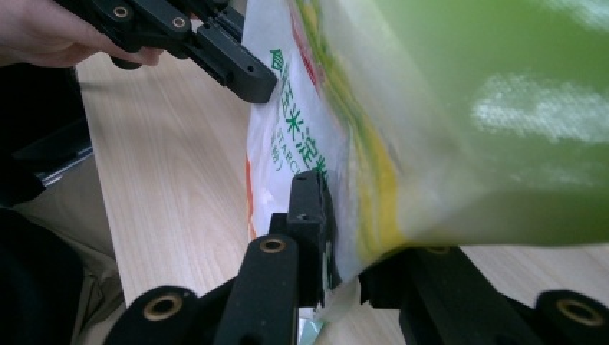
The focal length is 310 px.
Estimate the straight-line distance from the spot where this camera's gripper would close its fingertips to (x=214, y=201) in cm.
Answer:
14.7

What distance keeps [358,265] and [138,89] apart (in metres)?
0.336

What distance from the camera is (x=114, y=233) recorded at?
241mm

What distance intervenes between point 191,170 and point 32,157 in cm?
123.5

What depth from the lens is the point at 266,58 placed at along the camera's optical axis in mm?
145

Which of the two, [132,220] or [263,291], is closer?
[263,291]

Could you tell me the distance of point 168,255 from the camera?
222 millimetres

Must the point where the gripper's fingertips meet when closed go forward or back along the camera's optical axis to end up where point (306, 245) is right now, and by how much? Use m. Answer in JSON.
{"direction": "back", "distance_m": 0.038}

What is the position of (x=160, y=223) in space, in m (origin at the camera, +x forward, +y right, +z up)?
(0.237, -0.110, -0.039)

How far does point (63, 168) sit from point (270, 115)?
1358 mm

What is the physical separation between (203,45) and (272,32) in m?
0.033

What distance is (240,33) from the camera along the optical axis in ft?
0.506

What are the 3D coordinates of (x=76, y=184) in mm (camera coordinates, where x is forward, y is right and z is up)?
(386, -283, -15)

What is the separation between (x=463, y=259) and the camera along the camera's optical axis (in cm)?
6.6

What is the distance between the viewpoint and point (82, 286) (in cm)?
33.3

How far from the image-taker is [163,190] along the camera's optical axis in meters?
0.253

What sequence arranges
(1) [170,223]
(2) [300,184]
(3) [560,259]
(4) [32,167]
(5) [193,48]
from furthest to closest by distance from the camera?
(4) [32,167]
(1) [170,223]
(3) [560,259]
(5) [193,48]
(2) [300,184]

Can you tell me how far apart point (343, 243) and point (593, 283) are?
0.164 m

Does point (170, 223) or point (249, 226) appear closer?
point (249, 226)

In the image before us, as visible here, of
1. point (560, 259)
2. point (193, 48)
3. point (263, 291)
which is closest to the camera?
point (263, 291)

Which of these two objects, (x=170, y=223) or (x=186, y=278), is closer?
(x=186, y=278)

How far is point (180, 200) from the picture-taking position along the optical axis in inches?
9.62

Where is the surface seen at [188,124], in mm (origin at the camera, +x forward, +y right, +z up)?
(287, -106, 44)

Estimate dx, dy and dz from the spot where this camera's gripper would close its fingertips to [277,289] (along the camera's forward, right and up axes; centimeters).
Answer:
(-5.6, -1.4, -1.4)

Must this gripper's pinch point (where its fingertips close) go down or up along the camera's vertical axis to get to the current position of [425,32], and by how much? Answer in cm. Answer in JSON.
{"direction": "up", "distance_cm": 3.1}

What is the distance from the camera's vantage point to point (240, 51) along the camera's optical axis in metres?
0.142

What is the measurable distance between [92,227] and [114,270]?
0.058 meters
